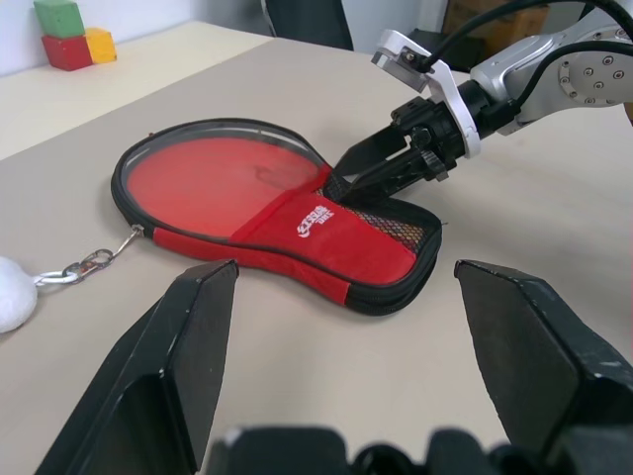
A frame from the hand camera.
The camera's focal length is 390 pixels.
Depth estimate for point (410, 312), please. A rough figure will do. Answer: about 250 millimetres
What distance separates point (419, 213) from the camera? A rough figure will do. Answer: about 299 millimetres
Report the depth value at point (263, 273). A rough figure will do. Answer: about 272 millimetres
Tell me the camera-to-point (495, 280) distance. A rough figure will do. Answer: about 85 millimetres
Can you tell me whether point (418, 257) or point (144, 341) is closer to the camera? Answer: point (144, 341)
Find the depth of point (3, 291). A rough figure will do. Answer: about 220 millimetres
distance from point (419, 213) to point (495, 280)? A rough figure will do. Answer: about 220 millimetres
